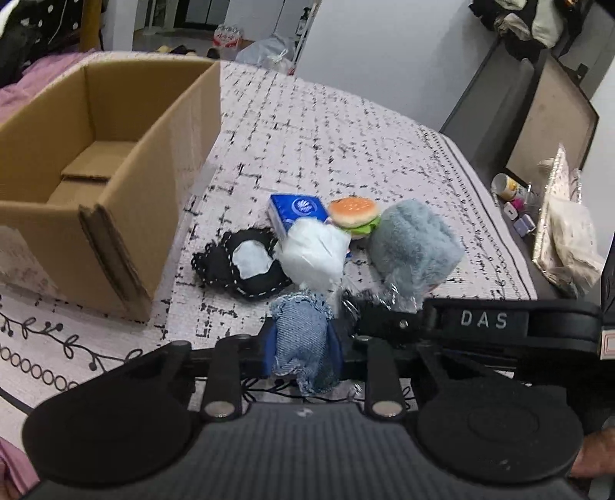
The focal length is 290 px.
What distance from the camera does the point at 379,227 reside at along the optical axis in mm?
238

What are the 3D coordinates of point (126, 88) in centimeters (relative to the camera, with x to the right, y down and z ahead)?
(-16.9, -16.1, 19.9)

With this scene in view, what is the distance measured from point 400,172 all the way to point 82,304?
420mm

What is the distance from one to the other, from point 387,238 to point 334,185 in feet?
0.404

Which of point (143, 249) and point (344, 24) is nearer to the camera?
point (143, 249)

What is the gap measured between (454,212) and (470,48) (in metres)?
1.395

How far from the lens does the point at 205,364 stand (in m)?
0.088

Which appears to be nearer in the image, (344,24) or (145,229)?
(145,229)

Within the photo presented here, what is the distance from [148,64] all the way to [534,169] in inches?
34.68

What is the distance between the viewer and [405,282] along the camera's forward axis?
213 mm

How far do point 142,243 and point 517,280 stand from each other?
43.0 centimetres

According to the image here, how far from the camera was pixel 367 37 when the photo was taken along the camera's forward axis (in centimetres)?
109.9

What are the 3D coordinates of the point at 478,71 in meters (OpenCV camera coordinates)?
(0.970, -1.028, 1.112)

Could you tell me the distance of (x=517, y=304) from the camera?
84mm

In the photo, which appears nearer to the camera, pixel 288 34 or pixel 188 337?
pixel 188 337

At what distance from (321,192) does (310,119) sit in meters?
0.176

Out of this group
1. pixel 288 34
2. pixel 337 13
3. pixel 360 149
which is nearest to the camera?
pixel 360 149

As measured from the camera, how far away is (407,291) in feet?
0.701

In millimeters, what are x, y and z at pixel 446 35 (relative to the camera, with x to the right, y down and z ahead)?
(740, -1139, 1002)

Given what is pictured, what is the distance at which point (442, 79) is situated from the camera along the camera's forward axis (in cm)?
121.2

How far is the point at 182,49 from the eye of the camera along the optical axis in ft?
5.072

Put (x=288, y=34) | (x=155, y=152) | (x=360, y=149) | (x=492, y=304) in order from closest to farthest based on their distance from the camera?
(x=492, y=304) < (x=155, y=152) < (x=360, y=149) < (x=288, y=34)

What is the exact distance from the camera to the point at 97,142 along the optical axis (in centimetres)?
23.5
